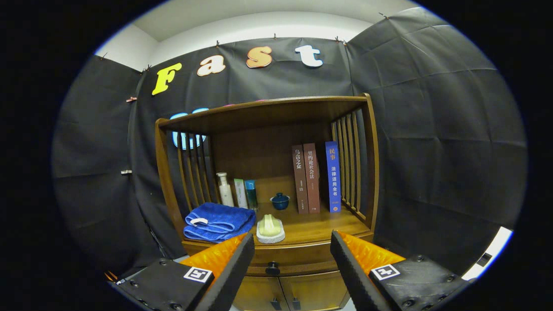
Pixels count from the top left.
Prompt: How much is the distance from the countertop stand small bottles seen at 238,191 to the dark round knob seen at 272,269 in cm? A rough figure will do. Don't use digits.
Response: thirty-seven centimetres

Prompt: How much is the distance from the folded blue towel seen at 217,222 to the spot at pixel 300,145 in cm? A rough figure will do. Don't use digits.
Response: thirty-six centimetres

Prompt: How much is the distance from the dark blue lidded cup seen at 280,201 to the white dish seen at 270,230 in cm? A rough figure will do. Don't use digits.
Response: twenty-one centimetres

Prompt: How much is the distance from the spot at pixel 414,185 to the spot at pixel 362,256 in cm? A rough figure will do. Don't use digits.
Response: eighty-five centimetres

